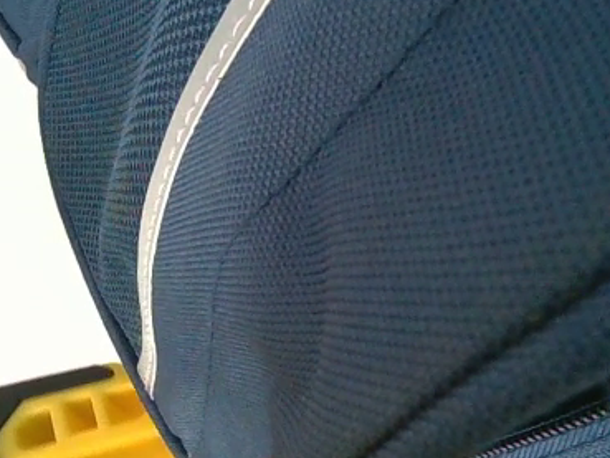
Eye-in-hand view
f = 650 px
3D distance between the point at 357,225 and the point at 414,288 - 1.3 cm
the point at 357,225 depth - 7.5 cm
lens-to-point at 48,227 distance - 38.4 cm
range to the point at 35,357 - 44.5 cm
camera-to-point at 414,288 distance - 6.6 cm
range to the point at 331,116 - 8.0 cm
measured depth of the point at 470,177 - 6.3 cm
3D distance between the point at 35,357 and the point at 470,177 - 44.3 cm
